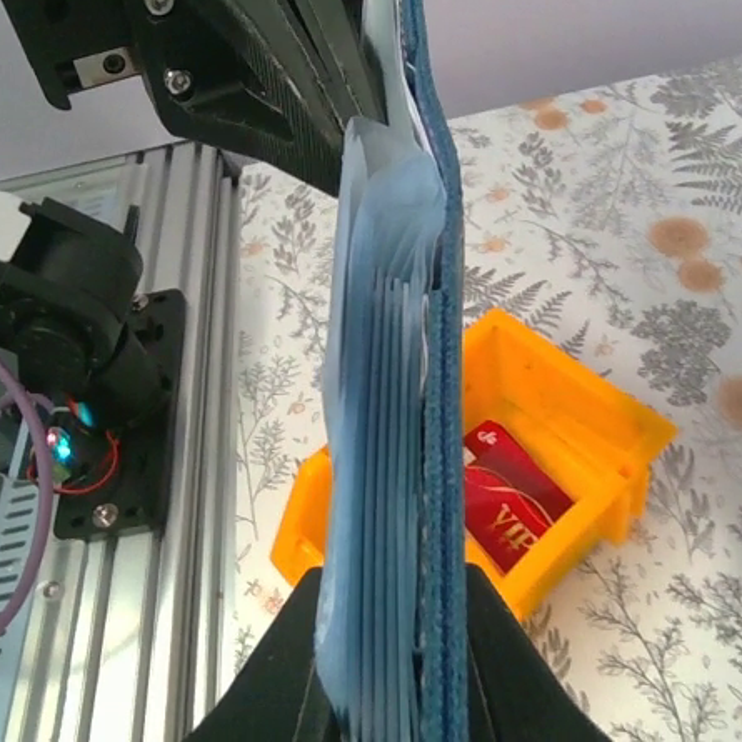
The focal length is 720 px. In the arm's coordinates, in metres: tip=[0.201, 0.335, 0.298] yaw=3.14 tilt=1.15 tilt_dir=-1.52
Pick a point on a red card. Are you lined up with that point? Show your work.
Red card: at (516, 499)
Where the gripper would land if lowered straight down: (402, 602)
Gap right in the picture ≈ 0.024 m
Gap up in the picture ≈ 0.155 m
Picture right, in the arm's axes = (cos(yaw), sin(yaw)) = (cos(3.14), sin(3.14)) = (-1.000, 0.002)
Picture up, in the arm's axes = (-sin(yaw), cos(yaw)) = (-0.002, -1.000)
Move = gap right × picture right + gap up × picture up = 0.024 × (-1.000, 0.002) + 0.155 × (-0.002, -1.000) = (-0.024, -0.155) m
Target = tip + move = (0.201, 0.335) + (-0.024, -0.155) = (0.177, 0.180) m
Distance to move = √((-0.024)² + (-0.155)²) = 0.157 m
Lined up (within 0.02 m)? 0.157 ≥ 0.02, so no
